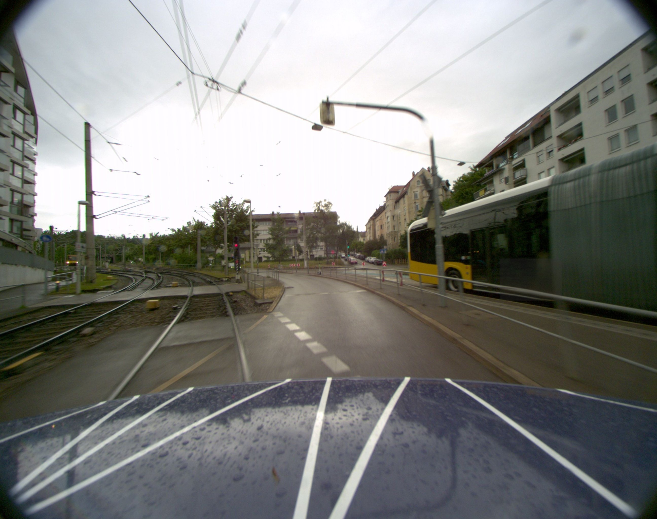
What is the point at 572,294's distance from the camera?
200 inches

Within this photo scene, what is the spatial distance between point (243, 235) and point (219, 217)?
3.79 meters

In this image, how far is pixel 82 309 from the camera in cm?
940

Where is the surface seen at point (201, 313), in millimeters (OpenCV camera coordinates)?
(-4823, 1947, 8699)

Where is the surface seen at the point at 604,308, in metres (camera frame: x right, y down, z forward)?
(5.45, 0.93, 4.58)

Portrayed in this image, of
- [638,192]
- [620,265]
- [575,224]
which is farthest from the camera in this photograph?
[575,224]

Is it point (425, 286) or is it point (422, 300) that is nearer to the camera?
point (422, 300)

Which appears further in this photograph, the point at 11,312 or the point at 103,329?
the point at 11,312

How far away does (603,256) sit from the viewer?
4.56 m

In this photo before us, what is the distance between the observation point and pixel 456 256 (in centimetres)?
838

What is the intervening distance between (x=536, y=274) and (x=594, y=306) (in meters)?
1.19

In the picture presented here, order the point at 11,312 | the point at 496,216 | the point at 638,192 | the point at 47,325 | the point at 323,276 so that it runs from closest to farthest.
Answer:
1. the point at 638,192
2. the point at 496,216
3. the point at 47,325
4. the point at 11,312
5. the point at 323,276

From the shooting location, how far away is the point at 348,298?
30.5 feet

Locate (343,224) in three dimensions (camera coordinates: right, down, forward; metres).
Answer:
(2.99, -8.43, 52.14)

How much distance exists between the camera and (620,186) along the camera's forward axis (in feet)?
14.0

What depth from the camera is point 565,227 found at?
5120 millimetres

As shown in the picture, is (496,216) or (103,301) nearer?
(496,216)

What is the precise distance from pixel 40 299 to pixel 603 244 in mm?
21006

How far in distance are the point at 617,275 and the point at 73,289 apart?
23.2 meters

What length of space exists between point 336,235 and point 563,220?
50.2m

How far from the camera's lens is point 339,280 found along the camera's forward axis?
16.9 m

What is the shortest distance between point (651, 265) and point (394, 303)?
5.06 metres

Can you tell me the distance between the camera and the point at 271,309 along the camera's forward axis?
7918mm
